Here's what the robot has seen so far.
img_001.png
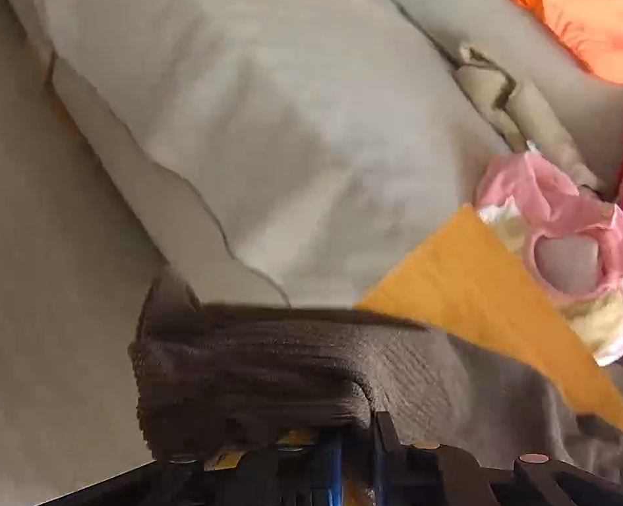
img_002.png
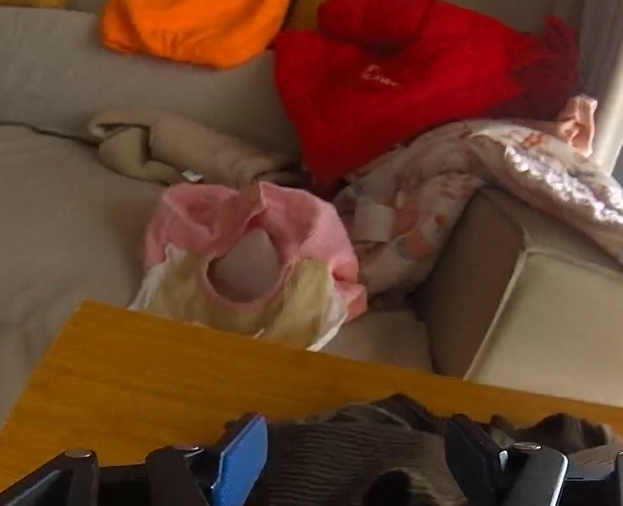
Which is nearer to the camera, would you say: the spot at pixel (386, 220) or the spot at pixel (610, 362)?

Pretty sure it's the spot at pixel (610, 362).

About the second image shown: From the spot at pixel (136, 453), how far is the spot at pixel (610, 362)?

~470 millimeters

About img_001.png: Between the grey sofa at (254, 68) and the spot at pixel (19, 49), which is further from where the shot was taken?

That's the spot at pixel (19, 49).

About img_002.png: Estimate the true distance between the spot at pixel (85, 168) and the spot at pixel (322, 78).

Best guess: 436 millimeters.

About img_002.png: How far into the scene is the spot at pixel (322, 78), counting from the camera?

Roughly 843 millimeters.

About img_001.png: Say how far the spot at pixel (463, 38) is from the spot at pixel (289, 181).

They're about 619 millimeters apart.

